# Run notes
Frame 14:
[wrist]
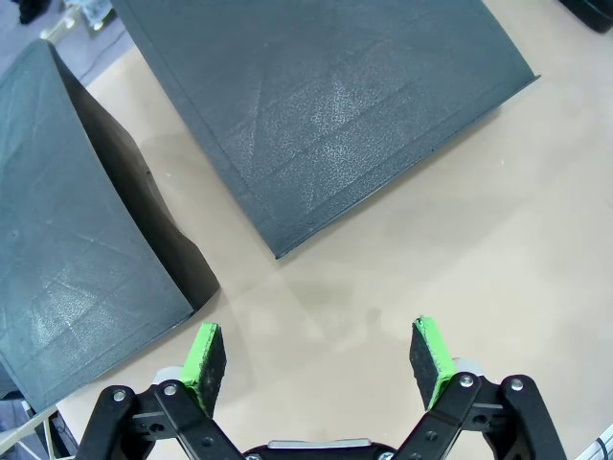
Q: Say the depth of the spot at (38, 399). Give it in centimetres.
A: 20.8
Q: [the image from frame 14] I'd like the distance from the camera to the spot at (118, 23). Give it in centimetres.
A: 150.5
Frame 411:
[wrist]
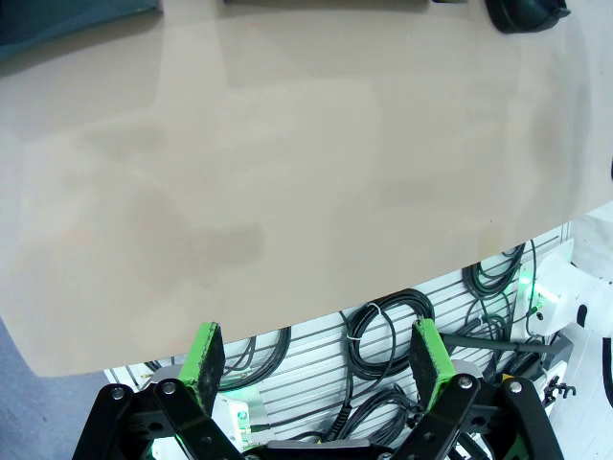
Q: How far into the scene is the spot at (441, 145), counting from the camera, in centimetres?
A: 35.6
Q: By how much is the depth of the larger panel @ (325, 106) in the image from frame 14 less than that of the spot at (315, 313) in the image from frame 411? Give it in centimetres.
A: 17.9
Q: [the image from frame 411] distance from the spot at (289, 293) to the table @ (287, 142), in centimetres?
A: 15.0
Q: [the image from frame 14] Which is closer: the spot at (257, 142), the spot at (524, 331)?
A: spot at (257, 142)
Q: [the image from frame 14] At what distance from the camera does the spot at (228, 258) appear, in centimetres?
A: 26.2
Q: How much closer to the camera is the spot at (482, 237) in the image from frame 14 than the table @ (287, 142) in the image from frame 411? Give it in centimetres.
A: 7.2
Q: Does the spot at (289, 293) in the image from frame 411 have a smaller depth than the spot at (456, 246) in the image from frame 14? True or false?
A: False.
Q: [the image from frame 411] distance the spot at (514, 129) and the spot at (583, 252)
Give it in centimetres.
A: 172.4
